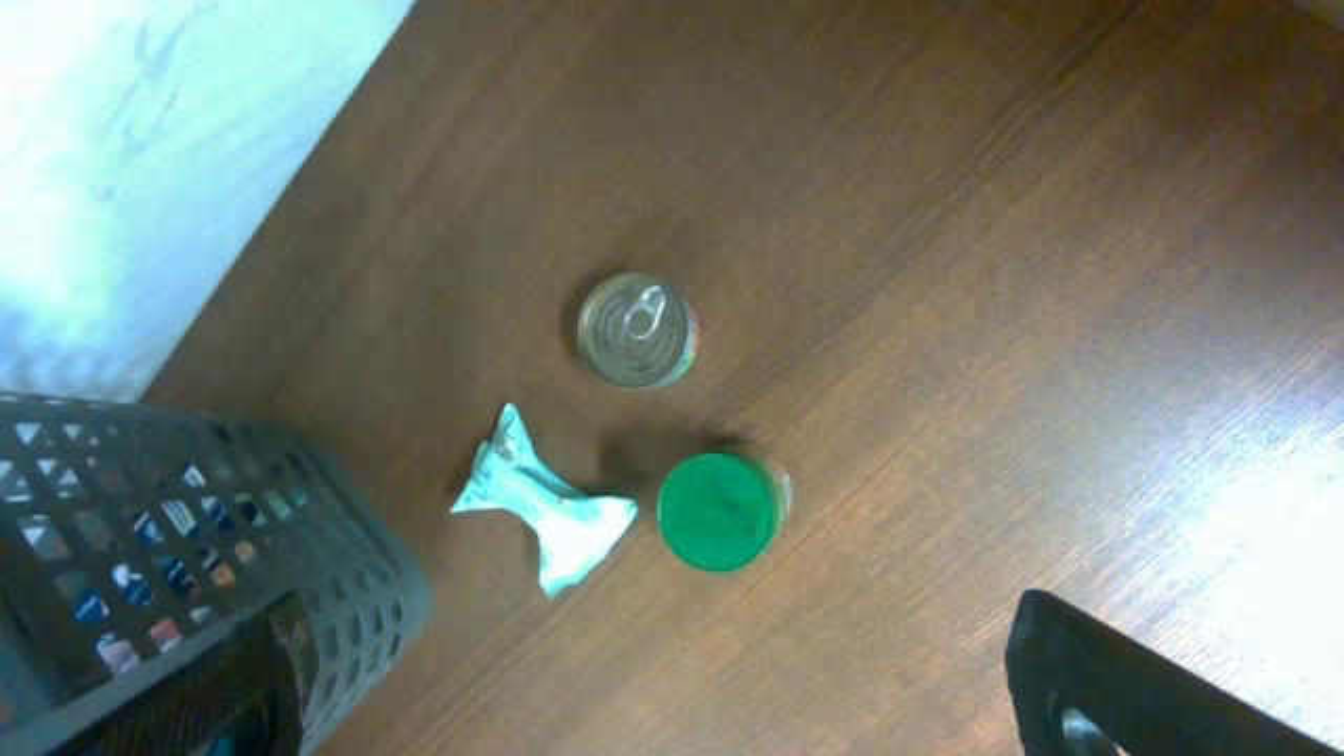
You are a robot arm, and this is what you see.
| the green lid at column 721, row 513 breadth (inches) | 2.6 |
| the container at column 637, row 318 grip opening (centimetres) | 8.0 |
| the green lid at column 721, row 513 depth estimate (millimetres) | 372 |
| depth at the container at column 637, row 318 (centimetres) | 44.2 |
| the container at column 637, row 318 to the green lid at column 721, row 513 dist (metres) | 0.141 |
